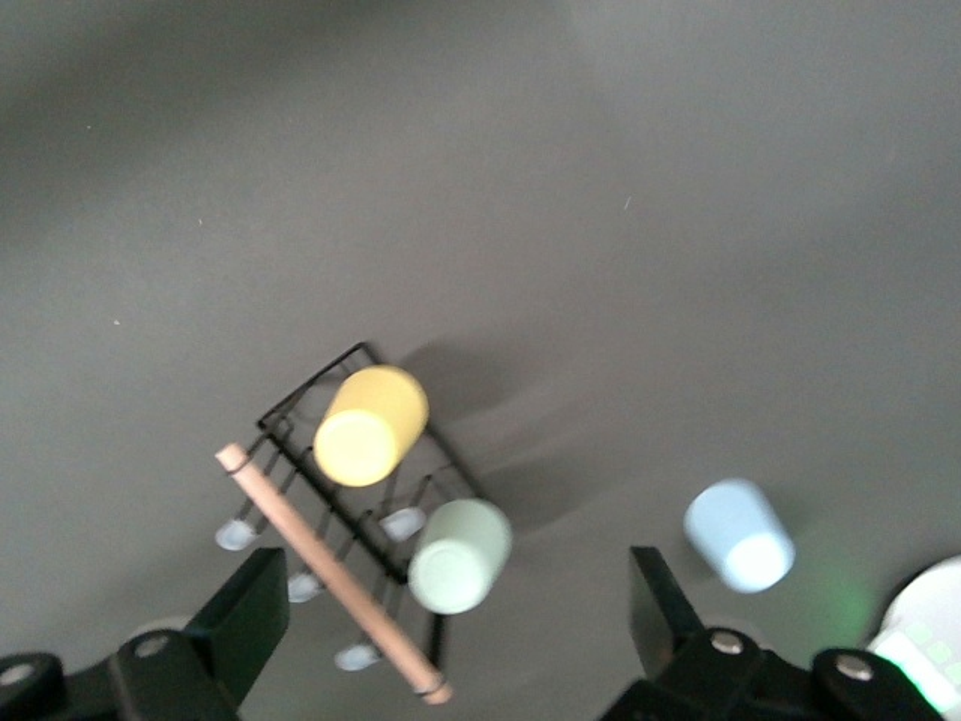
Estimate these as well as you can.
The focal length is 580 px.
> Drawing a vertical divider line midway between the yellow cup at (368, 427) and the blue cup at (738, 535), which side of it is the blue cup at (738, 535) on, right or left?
right
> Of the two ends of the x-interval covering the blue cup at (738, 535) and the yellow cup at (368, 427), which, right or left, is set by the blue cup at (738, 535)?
right
